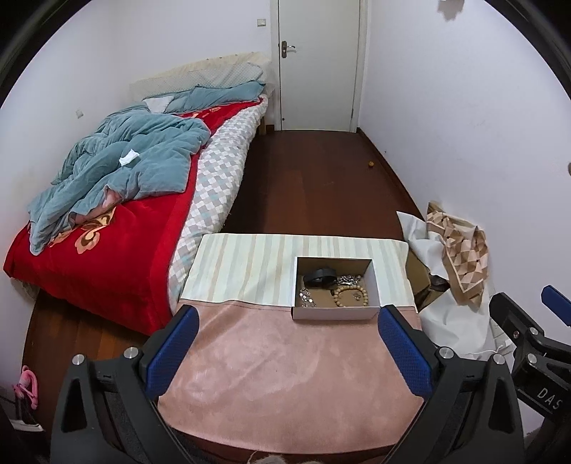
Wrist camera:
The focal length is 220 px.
lens-to-pixel (364, 308) distance (cm) = 40
lens-to-pixel (398, 395) distance (cm) = 33
lens-to-pixel (297, 112) distance (cm) = 209
lens-to-pixel (144, 85) distance (cm) = 153
lens-to-pixel (382, 216) distance (cm) = 133
lens-to-pixel (279, 100) distance (cm) = 197
pixel (290, 208) depth from viewpoint (cm) = 138
d(pixel (290, 208), pixel (398, 395)) (cm) = 120
